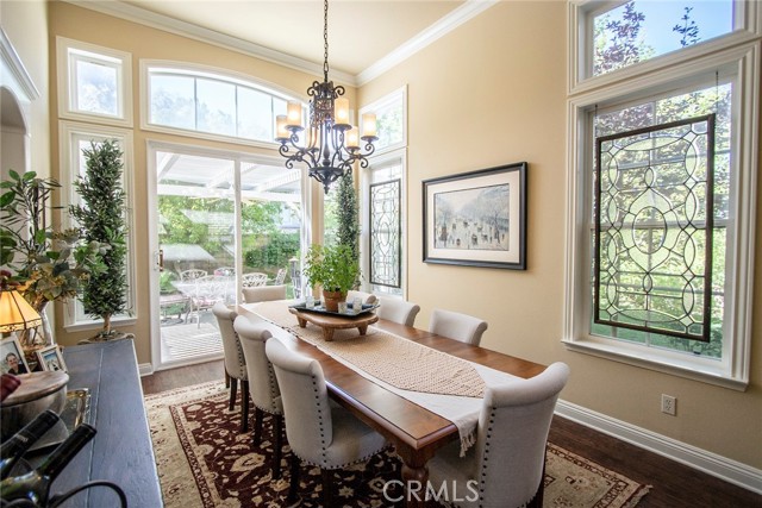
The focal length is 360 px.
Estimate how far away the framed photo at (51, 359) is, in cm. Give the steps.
Edge pixels: (55, 343), (63, 371)
Physical span ≈ 13.1 cm
Span in the image = √((63 − 55)² + (371 − 343)²) = 29 px
Depth = focal length × physical span / span in the image = 360 × 13.1 / 29 = 162.6 cm
